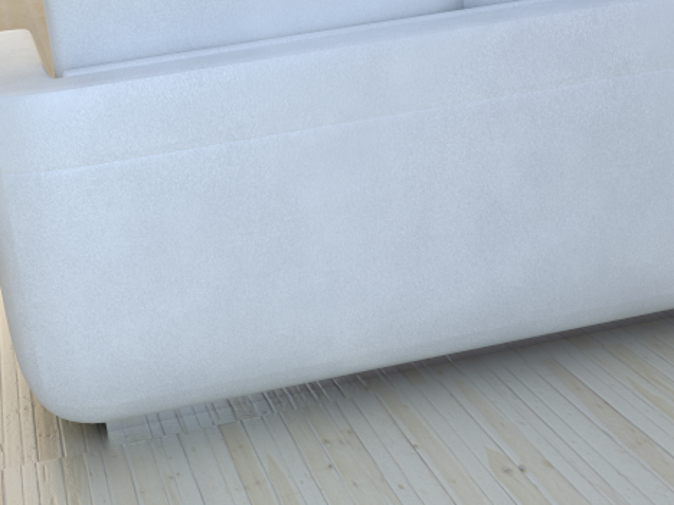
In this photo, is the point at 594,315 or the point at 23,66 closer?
the point at 23,66

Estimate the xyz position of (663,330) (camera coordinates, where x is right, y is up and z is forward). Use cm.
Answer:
(55, -13, 218)

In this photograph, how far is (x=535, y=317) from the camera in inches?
80.7

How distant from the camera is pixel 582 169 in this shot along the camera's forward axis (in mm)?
1982

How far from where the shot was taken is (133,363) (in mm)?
1878

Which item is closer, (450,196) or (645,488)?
(645,488)

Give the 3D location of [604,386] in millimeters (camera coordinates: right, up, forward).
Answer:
(412, -207, 1998)

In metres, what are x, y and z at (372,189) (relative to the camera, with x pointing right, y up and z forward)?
(0.05, 0.09, 1.90)

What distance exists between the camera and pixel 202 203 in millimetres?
1837

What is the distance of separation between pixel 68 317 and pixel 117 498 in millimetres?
270

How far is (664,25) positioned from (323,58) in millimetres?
532

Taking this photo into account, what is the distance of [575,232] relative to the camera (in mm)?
2009

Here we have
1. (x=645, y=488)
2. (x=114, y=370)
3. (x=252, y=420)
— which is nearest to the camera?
(x=645, y=488)

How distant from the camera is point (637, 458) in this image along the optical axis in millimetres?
1771

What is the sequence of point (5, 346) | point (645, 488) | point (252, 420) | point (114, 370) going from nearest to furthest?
1. point (645, 488)
2. point (114, 370)
3. point (252, 420)
4. point (5, 346)

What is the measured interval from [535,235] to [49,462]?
2.70 feet

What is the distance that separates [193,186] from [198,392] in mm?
329

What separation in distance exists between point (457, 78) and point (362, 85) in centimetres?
15

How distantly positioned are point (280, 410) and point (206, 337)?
0.21m

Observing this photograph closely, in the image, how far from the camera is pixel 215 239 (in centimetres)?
186

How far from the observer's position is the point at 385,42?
6.06 feet

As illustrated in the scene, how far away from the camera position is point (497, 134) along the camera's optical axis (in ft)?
6.33

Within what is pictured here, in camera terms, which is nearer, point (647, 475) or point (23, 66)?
point (647, 475)
